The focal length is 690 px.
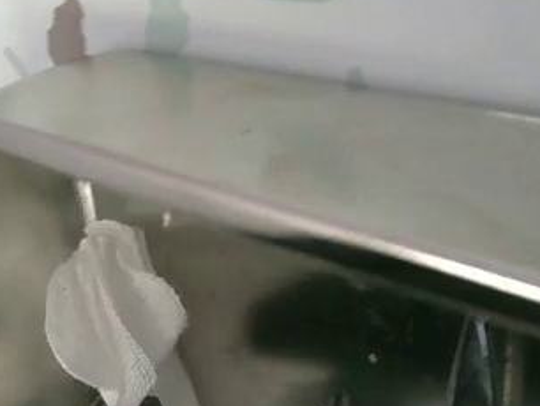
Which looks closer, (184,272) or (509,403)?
(509,403)

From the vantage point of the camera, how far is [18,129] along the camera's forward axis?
0.080m

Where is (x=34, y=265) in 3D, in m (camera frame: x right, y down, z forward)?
(-0.056, 0.015, 0.156)

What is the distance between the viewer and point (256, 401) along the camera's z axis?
0.147 m

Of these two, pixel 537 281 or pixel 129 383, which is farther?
pixel 129 383

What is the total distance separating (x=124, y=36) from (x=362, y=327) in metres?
0.068

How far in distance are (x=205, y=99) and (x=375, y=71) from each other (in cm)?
2.4

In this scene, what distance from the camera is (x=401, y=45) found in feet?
0.320

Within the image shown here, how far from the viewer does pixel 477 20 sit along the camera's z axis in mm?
90

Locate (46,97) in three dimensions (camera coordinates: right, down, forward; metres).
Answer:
(-0.033, -0.015, 0.100)

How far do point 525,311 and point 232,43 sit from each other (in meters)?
0.077

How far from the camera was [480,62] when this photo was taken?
92 millimetres

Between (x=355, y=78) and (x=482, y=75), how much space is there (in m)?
0.018

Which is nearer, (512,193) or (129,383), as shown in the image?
(512,193)

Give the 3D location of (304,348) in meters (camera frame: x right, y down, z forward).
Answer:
(0.006, 0.028, 0.131)

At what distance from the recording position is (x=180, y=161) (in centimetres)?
7.2

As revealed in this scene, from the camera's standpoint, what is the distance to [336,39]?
4.05 inches

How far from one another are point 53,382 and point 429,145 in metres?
0.130

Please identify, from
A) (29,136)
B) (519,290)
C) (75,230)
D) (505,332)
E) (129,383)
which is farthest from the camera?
(75,230)

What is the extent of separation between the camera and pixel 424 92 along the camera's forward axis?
9.8 cm

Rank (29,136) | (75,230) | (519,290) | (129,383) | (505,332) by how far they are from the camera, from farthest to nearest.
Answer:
(75,230) > (129,383) > (505,332) > (29,136) > (519,290)

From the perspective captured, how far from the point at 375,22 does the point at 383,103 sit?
0.46 inches

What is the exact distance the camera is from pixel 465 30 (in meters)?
0.092
